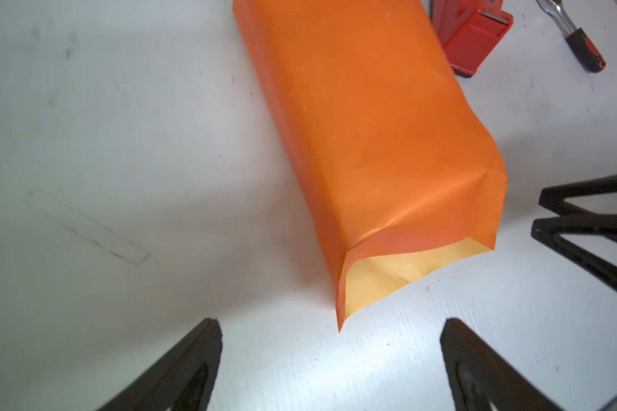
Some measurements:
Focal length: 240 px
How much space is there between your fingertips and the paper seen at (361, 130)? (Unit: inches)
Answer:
4in from the fingertips.
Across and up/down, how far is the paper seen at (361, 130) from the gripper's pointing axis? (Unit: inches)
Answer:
It's 1in to the right and 2in up.
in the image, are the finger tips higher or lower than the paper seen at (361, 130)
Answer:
The finger tips are lower in the image.
